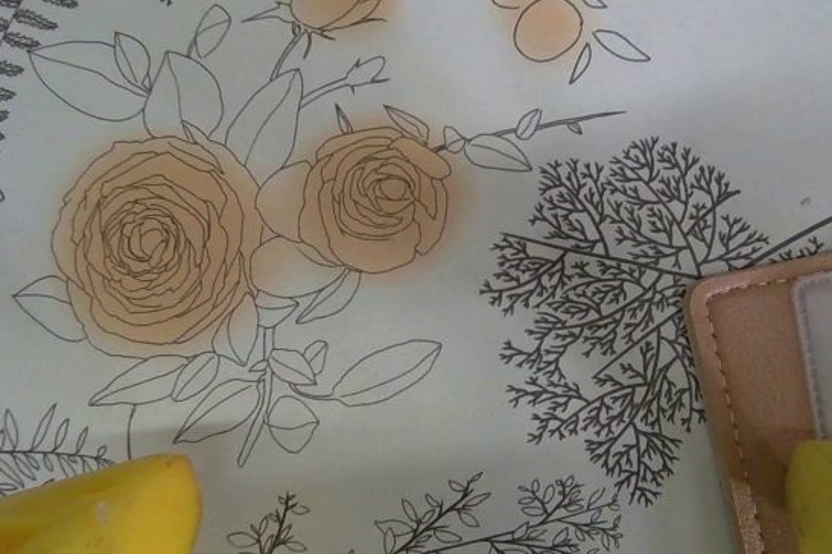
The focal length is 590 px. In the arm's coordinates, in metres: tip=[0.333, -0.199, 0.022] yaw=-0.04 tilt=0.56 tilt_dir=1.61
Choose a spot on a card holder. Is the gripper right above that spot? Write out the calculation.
Card holder: pixel (750, 340)
Going straight down, the gripper lands at: (492, 468)
Offset right in the picture ≈ 0.043 m
Offset up in the picture ≈ 0.021 m
Picture right, in the arm's axes = (cos(yaw), sin(yaw)) = (cos(-0.04), sin(-0.04)) = (0.999, -0.040)
Picture up, in the arm's axes = (-sin(yaw), cos(yaw)) = (0.040, 0.999)
Move = offset right × picture right + offset up × picture up = 0.043 × (0.999, -0.040) + 0.021 × (0.040, 0.999) = (0.044, 0.019) m
Goal = tip + move = (0.333, -0.199) + (0.044, 0.019) = (0.377, -0.180) m
Length of the move = √(0.044² + 0.019²) = 0.048 m
Lined up (within 0.02 m)? 0.048 ≥ 0.02, so no
